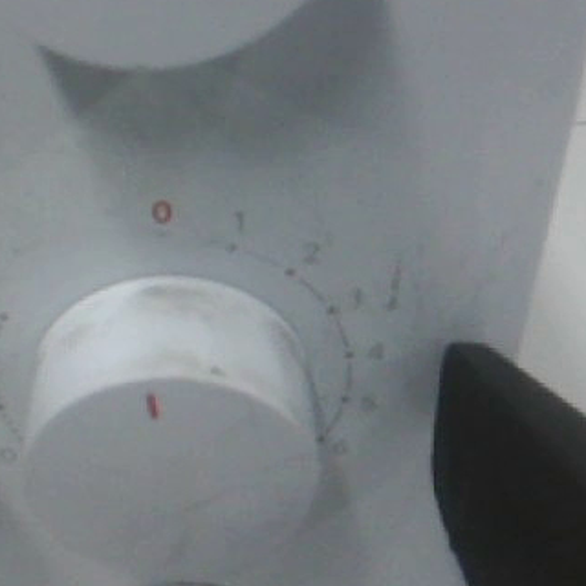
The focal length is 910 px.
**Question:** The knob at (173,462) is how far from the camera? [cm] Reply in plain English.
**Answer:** In this image, the depth of the knob at (173,462) is roughly 10.8 cm.

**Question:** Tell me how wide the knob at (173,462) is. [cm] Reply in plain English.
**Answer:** A gripper closing on the knob at (173,462) needs an opening of about 3.3 cm.

